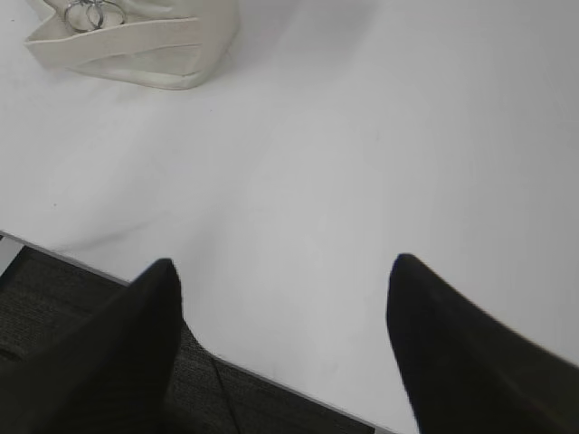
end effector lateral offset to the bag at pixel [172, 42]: left 9.4 cm
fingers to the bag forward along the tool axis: 31.6 cm
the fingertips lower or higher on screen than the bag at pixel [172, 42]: lower
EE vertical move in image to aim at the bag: up
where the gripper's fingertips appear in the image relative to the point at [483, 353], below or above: above
